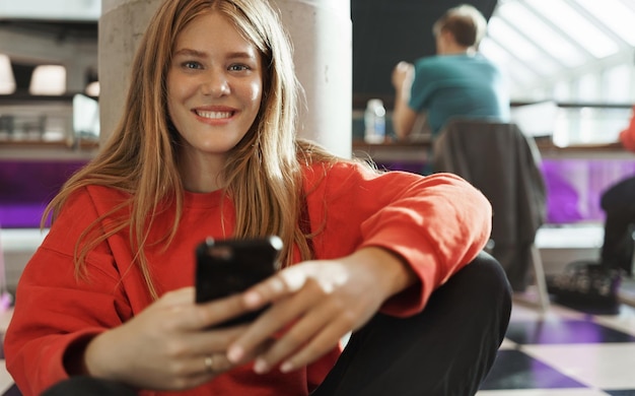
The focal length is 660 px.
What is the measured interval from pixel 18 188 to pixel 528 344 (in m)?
2.62

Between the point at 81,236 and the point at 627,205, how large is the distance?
277cm

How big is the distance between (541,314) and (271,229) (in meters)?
2.05

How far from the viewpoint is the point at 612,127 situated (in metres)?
4.43

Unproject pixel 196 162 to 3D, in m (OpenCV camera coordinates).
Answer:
(-0.20, -0.06, 1.11)

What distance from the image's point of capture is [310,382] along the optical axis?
1016mm

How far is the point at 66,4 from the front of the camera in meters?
7.34

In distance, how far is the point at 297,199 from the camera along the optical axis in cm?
105

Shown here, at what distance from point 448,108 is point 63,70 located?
445 cm

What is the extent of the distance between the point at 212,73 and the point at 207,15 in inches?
3.5

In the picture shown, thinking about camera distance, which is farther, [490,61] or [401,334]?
[490,61]

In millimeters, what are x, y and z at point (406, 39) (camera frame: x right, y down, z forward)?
(1293, -2312, 9648)

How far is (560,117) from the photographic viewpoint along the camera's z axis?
13.7ft

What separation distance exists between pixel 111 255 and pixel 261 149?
0.28 metres

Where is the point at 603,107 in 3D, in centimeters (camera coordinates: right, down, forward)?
(174, -55, 404)

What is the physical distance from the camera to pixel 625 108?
4.16 meters

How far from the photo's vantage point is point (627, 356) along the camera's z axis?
2014 mm

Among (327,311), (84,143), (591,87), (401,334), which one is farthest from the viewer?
(591,87)

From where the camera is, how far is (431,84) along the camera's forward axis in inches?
108

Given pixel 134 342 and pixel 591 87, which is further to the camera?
pixel 591 87

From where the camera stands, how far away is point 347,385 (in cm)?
84

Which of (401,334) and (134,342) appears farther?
(401,334)

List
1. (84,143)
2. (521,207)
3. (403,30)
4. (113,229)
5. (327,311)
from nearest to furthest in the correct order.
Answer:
(327,311)
(113,229)
(521,207)
(84,143)
(403,30)
